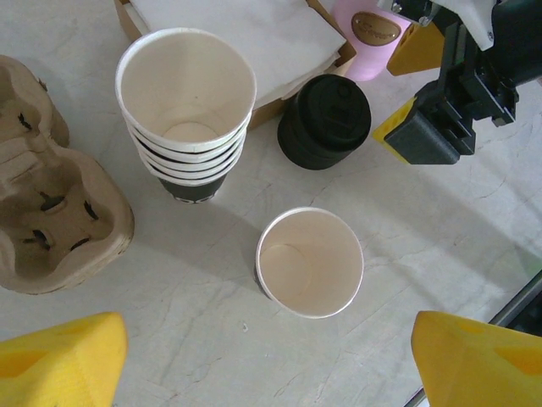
> Tell me which way the moulded cardboard carrier should move sideways to be centred in the frame.
(1) left (2) right
(2)
> Taking the lone paper cup as the fixed target, in which direction, right or left, must the moulded cardboard carrier travel within the frame?
(1) right (2) left
(1)
